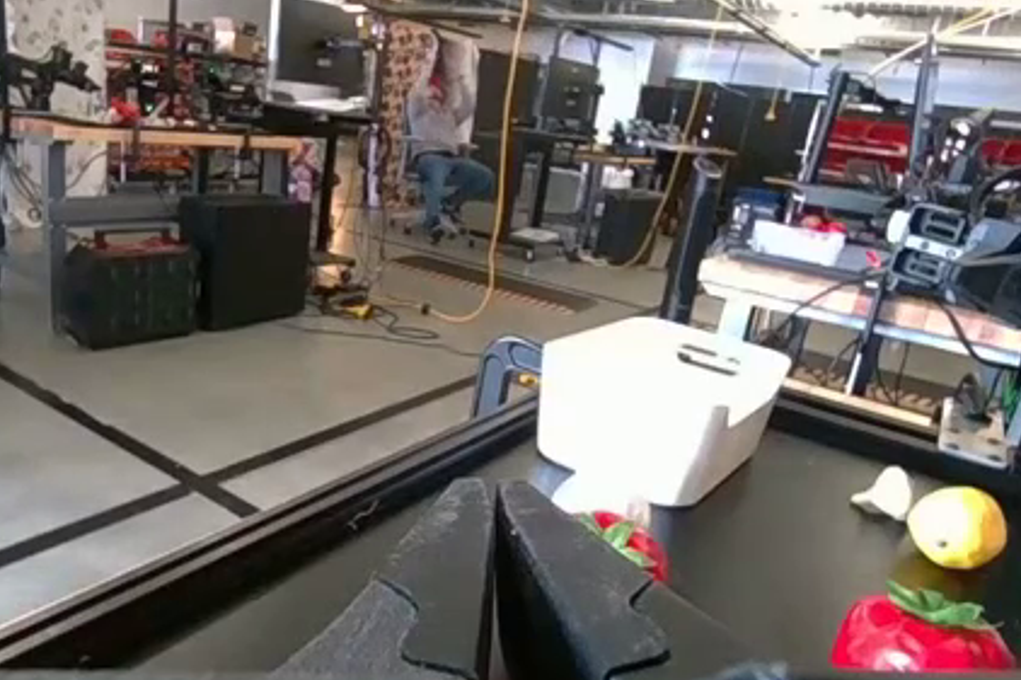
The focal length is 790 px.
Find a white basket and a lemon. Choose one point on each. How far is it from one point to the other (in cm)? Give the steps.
White basket: pixel (659, 390), depth ≈ 52.5 cm
Lemon: pixel (956, 514), depth ≈ 49.3 cm
Gap across the image ≈ 19.8 cm
Depth gap = 52.5 − 49.3 = 3.2 cm
Straight-line distance = √(gap across the image² + depth gap²) = √(19.8² + 3.2²) = 20.1 cm
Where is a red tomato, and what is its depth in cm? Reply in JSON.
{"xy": [908, 630], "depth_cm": 32.7}
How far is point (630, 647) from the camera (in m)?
0.062
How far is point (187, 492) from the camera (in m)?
2.206
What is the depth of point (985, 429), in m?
0.723
